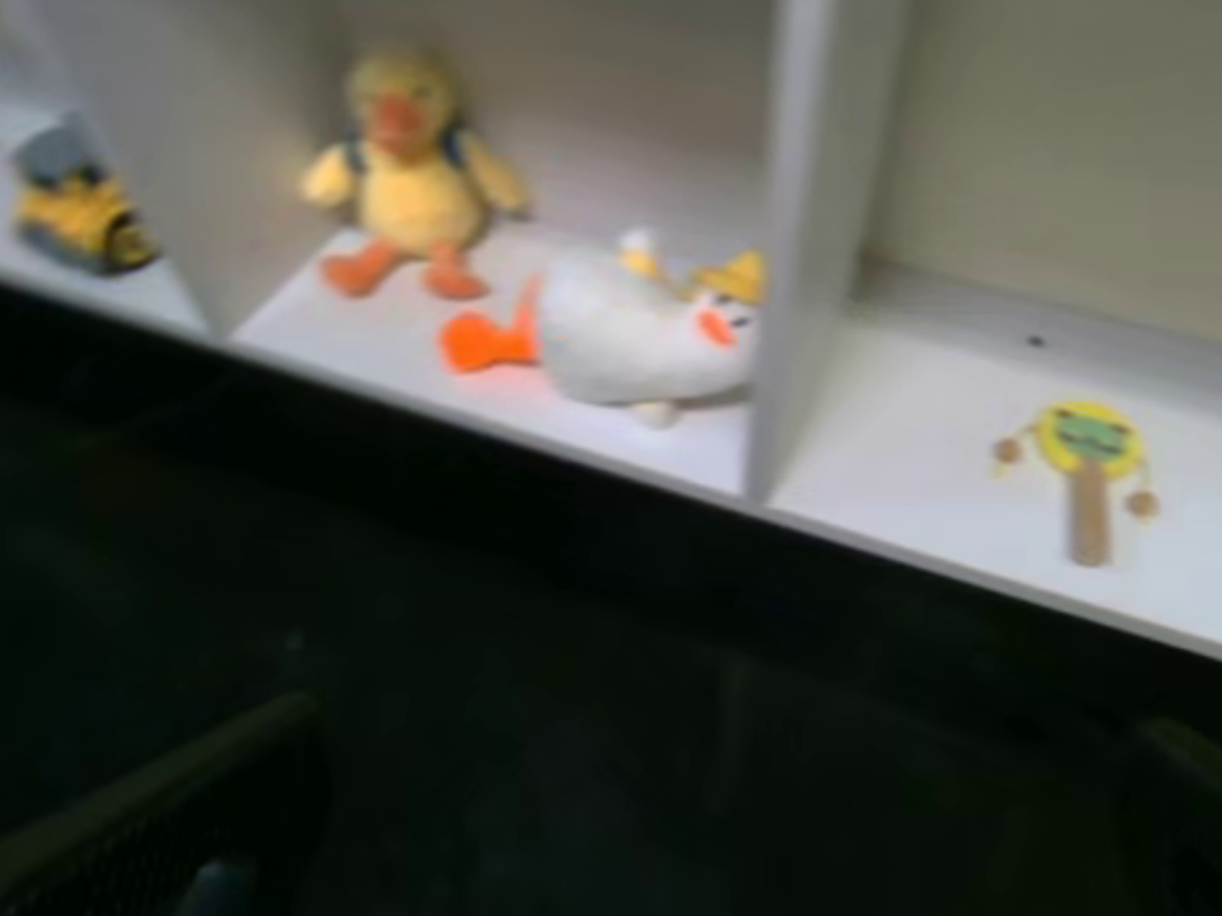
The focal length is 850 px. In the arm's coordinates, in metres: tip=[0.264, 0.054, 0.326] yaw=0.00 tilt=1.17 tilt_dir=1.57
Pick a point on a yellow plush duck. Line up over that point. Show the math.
Yellow plush duck: at (410, 158)
Going straight down, the gripper lands: below the image
Gap right in the image ≈ -0.183 m
Gap up in the image ≈ 0.372 m
Image right, in the arm's axes = (cos(yaw), sin(yaw)) = (cos(0.00), sin(0.00)) = (1.000, 0.000)
Image up, in the arm's axes = (-sin(yaw), cos(yaw)) = (0.000, 1.000)
Move = gap right · image right + gap up · image up = -0.183 · (1.000, 0.000) + 0.372 · (0.000, 1.000) = (-0.183, 0.372) m
New position = tip + move = (0.264, 0.054) + (-0.183, 0.372) = (0.081, 0.426) m
Distance to move = √((-0.183)² + 0.372²) = 0.415 m
Lined up before moving (within 0.02 m)? 0.415 ≥ 0.02, so no
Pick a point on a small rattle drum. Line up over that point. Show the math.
Small rattle drum: at (1086, 467)
Going straight down, the gripper lands: below the image
Gap right in the image ≈ 0.179 m
Gap up in the image ≈ 0.230 m
Image right, in the arm's axes = (cos(yaw), sin(yaw)) = (cos(0.00), sin(0.00)) = (1.000, 0.000)
Image up, in the arm's axes = (-sin(yaw), cos(yaw)) = (0.000, 1.000)
Move = gap right · image right + gap up · image up = 0.179 · (1.000, 0.000) + 0.230 · (0.000, 1.000) = (0.179, 0.230) m
New position = tip + move = (0.264, 0.054) + (0.179, 0.230) = (0.443, 0.284) m
Distance to move = √(0.179² + 0.230²) = 0.291 m
Lined up before moving (within 0.02 m)? 0.291 ≥ 0.02, so no
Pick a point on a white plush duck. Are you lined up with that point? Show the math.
White plush duck: at (623, 325)
Going straight down, the gripper lands: below the image
Gap right in the image ≈ -0.054 m
Gap up in the image ≈ 0.256 m
Image right, in the arm's axes = (cos(yaw), sin(yaw)) = (cos(0.00), sin(0.00)) = (1.000, 0.000)
Image up, in the arm's axes = (-sin(yaw), cos(yaw)) = (0.000, 1.000)
Move = gap right · image right + gap up · image up = -0.054 · (1.000, 0.000) + 0.256 · (0.000, 1.000) = (-0.054, 0.256) m
New position = tip + move = (0.264, 0.054) + (-0.054, 0.256) = (0.210, 0.310) m
Distance to move = √((-0.054)² + 0.256²) = 0.262 m
Lined up (within 0.02 m)? 0.262 ≥ 0.02, so no
